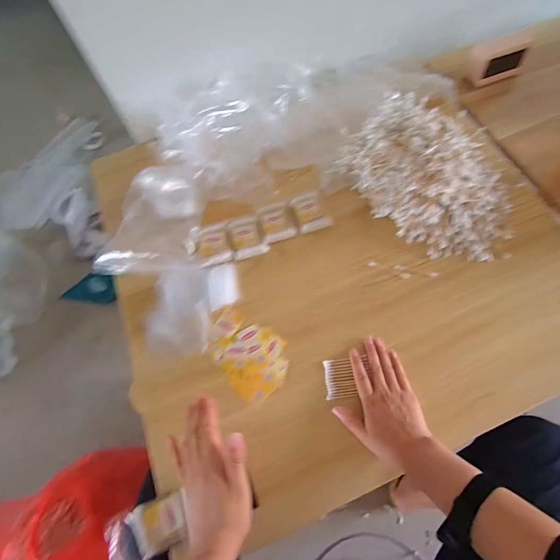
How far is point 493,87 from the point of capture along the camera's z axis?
834mm

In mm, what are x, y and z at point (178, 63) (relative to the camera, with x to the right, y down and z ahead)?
(-195, -428, 732)

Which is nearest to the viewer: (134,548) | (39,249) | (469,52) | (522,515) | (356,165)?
(522,515)

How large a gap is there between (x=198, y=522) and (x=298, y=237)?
1.426 ft

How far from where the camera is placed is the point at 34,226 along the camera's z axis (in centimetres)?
141.8

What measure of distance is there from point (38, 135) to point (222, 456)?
103.16 inches

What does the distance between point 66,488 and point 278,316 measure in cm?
68.2

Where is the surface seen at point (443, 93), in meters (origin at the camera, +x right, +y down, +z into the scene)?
(0.357, -0.403, 0.733)

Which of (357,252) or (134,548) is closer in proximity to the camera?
(134,548)

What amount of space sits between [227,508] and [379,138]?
1.816ft

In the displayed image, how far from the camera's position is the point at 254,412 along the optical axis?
1.754 ft

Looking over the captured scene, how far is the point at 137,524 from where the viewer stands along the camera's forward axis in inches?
18.98

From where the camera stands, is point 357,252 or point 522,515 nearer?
point 522,515

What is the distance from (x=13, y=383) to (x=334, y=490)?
1172 millimetres

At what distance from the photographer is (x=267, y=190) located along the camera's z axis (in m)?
0.67

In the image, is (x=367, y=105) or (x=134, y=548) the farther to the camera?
(x=367, y=105)

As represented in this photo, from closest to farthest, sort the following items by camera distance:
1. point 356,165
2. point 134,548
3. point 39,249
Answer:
point 134,548, point 356,165, point 39,249

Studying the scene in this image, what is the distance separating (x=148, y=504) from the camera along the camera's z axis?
19.50 inches

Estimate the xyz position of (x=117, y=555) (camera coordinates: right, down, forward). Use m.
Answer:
(-0.203, 0.352, 0.473)

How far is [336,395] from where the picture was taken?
0.52 meters

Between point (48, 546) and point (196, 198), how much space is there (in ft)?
2.55

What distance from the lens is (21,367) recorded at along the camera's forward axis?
1.22 m

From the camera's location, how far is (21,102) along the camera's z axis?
2.34 meters
